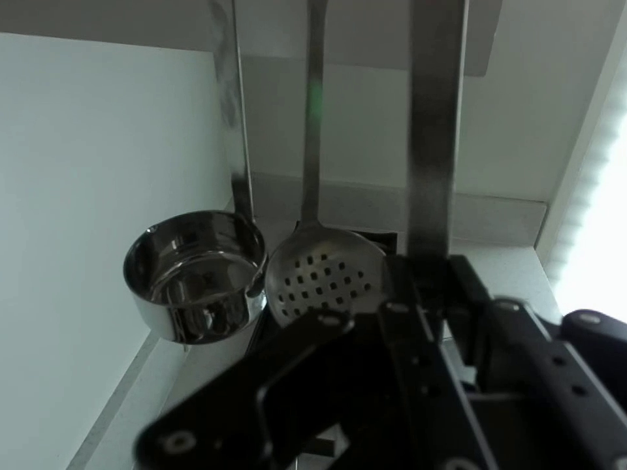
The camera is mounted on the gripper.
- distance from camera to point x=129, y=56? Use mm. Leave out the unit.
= 524
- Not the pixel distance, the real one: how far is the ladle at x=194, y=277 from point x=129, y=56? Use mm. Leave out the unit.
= 360
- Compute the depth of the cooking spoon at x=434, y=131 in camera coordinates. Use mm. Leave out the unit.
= 133
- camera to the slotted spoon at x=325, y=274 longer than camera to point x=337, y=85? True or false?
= False.
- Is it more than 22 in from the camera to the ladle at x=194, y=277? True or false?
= False.
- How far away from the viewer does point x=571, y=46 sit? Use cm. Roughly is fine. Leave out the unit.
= 84
